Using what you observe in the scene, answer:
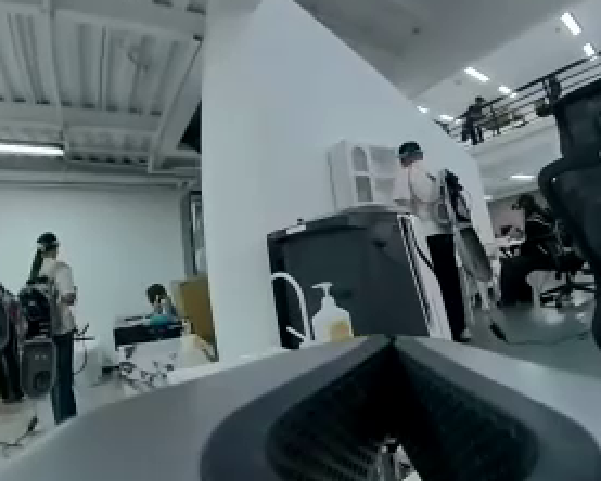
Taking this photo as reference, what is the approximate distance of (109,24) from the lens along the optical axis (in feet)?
5.67

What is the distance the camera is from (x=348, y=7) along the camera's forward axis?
4.97 meters

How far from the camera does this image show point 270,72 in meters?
2.67

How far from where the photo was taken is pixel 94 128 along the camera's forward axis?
303.8 centimetres

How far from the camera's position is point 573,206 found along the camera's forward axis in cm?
67.7

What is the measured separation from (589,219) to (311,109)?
2596 mm

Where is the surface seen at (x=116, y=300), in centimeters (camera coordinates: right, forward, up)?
(-218.1, 388.8, -74.3)

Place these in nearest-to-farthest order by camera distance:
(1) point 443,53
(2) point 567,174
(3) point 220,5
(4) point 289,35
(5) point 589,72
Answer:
(2) point 567,174, (3) point 220,5, (4) point 289,35, (5) point 589,72, (1) point 443,53

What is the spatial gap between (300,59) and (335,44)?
2.156 ft

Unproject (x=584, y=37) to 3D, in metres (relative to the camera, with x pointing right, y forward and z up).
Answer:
(4.811, 3.564, 3.440)

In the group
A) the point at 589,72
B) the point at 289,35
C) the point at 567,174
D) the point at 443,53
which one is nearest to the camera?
the point at 567,174

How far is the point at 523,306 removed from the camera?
9.691 feet

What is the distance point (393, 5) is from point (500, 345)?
5818 millimetres

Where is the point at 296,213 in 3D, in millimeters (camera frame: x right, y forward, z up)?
(-38, 2612, 209)

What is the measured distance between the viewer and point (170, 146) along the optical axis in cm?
356.6

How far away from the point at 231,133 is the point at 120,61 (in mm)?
1585

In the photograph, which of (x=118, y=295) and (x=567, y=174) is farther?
(x=118, y=295)

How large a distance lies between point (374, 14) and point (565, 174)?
608.3cm

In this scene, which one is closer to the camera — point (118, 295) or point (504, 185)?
point (118, 295)

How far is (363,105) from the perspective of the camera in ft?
10.77

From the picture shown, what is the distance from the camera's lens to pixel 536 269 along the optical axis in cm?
287.5

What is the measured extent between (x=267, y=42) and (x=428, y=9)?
168.73 inches

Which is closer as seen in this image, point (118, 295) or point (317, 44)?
point (317, 44)
